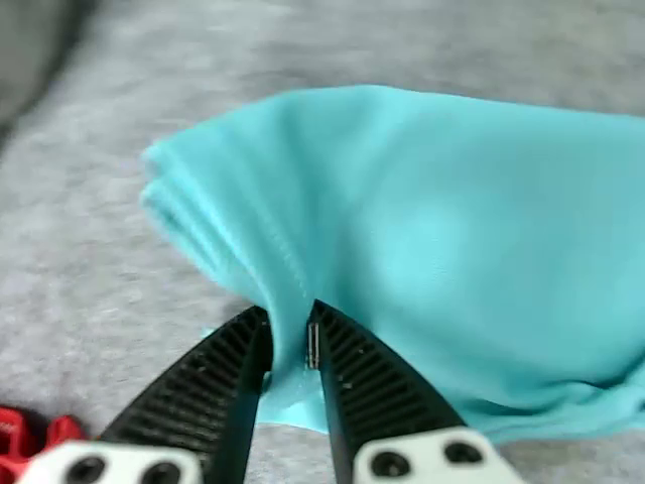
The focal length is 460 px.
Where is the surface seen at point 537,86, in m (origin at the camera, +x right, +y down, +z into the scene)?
(0.070, -0.046, 0.141)

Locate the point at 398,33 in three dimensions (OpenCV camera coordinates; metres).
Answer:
(0.026, -0.059, 0.134)

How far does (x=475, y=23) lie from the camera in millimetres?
133

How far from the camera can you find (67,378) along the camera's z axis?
0.191 m

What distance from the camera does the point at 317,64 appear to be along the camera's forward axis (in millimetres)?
137

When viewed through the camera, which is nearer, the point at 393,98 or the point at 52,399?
the point at 393,98

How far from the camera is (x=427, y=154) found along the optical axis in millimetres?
141

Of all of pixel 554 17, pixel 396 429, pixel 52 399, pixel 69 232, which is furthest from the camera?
pixel 52 399

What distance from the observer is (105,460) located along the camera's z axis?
0.236ft

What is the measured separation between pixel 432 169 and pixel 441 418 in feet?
0.264

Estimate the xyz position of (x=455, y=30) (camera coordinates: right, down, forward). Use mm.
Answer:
(42, -60, 133)

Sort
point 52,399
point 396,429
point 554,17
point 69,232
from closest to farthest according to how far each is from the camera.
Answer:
point 396,429 → point 554,17 → point 69,232 → point 52,399

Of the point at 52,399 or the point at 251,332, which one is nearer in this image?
the point at 251,332

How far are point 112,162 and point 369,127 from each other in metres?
0.084

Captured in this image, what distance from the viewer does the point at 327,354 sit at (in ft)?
0.341

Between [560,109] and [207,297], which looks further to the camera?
[207,297]

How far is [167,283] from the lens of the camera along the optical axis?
0.559 ft

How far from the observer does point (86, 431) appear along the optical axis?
0.205 metres

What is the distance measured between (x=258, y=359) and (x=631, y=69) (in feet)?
0.457

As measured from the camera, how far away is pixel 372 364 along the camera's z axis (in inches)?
3.86

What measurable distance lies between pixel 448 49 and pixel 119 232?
123 millimetres

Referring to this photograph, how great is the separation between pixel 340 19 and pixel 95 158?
0.088m
